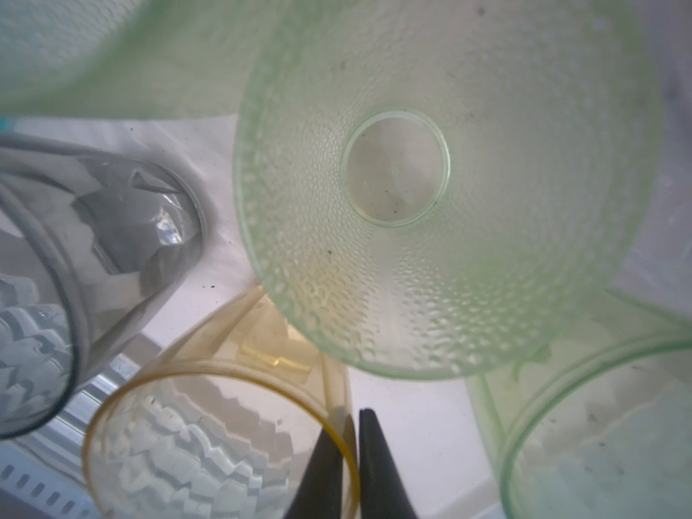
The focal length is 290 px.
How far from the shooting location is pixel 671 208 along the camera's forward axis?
122mm

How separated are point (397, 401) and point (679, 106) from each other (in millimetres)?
173

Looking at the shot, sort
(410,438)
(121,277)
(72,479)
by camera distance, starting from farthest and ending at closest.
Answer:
(72,479) > (410,438) > (121,277)

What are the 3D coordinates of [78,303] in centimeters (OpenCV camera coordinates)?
(-5.9, 0.9, 6.6)

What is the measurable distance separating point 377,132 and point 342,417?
0.100 metres

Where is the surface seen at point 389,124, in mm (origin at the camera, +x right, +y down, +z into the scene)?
(18, -52, 120)

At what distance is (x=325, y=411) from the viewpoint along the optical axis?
8.0cm

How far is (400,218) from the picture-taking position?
13.2 cm

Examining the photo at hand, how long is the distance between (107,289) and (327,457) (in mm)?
69

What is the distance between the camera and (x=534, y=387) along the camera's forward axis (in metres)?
0.070

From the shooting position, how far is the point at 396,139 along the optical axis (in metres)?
0.122

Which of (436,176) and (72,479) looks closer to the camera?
(436,176)

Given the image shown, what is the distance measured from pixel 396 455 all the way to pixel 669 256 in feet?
0.554

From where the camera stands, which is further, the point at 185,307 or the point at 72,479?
the point at 72,479

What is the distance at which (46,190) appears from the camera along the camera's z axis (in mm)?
69

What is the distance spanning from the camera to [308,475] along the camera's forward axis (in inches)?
2.65

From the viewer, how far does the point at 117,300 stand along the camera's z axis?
0.081 metres

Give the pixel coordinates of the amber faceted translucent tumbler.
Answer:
[209, 426]
